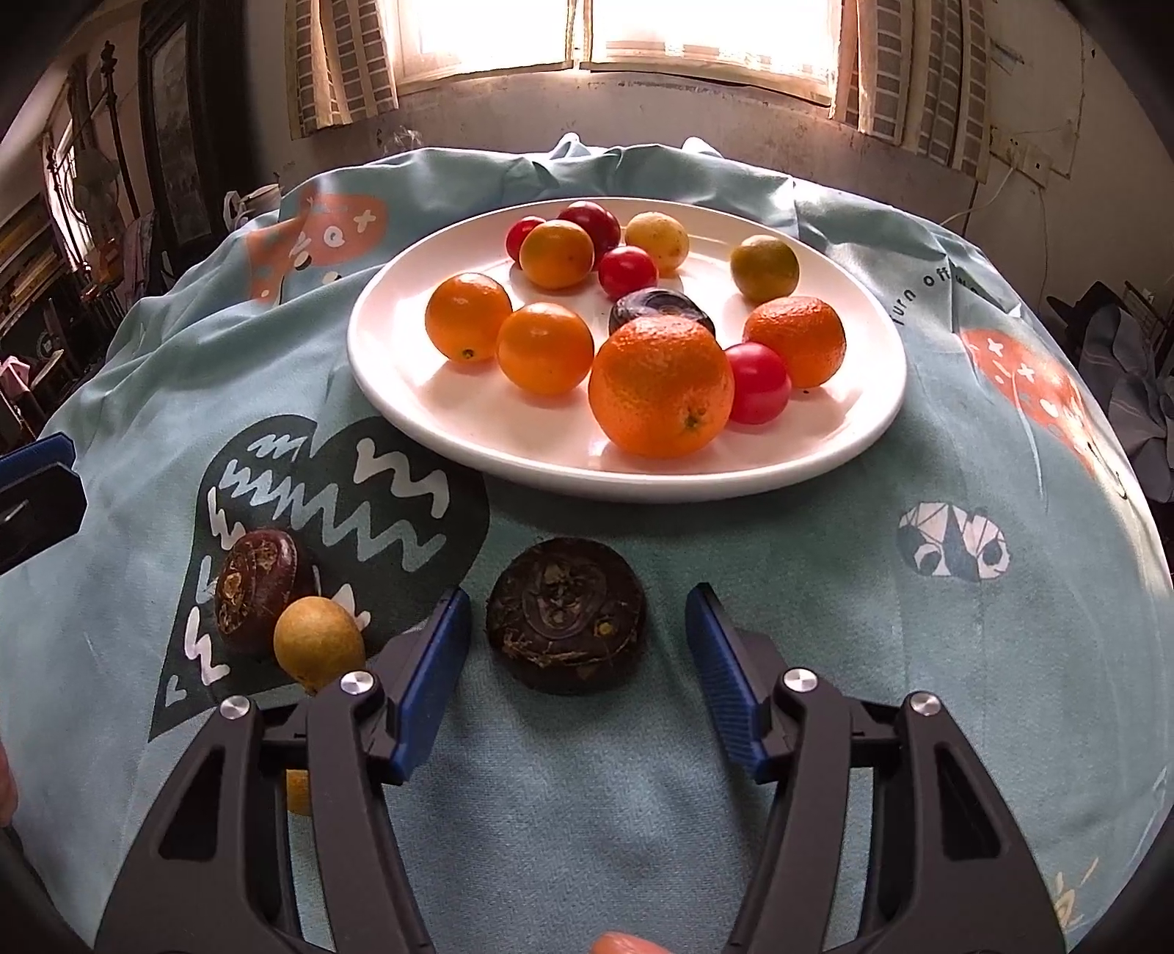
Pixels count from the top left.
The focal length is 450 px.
Can you confirm whether the dark fruit at pixel (x=564, y=614) is narrower than 2 inches? Write 1 for yes and 0 for no.
Answer:
1
Which way must the dark fruit at pixel (x=564, y=614) move to reach the yellow-green fruit at pixel (x=764, y=266), left or right?
Answer:
right
From the camera's view, to reach the white oval plate at pixel (x=470, y=415), which way must the yellow-green fruit at pixel (x=764, y=266) travel horizontally?
Answer:
left
Tell me whether the white oval plate at pixel (x=470, y=415) needs to go down or up in the image to reach the dark fruit at pixel (x=564, y=614).
Answer:
down
